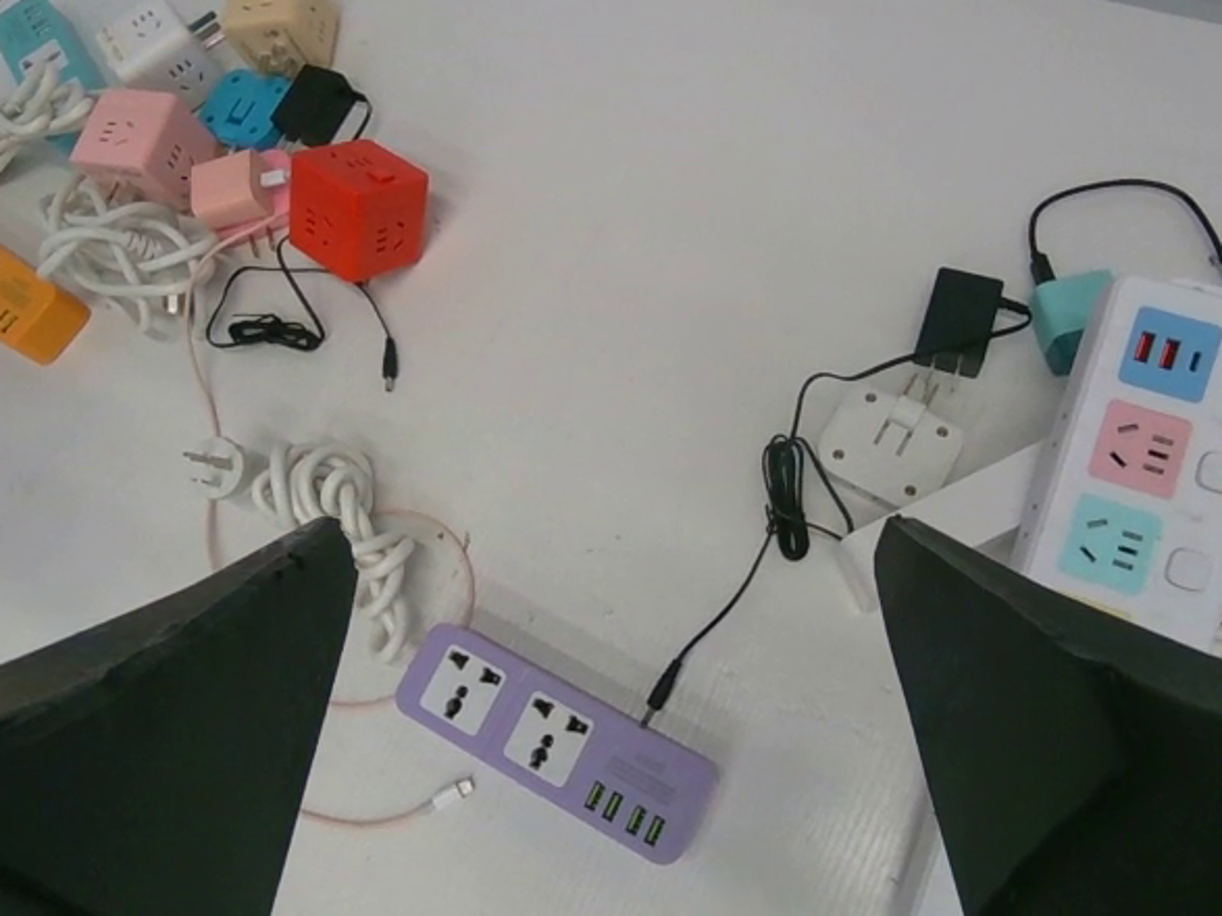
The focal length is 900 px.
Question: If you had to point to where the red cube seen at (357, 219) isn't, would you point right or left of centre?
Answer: Right

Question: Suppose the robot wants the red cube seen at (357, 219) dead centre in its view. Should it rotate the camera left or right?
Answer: Left

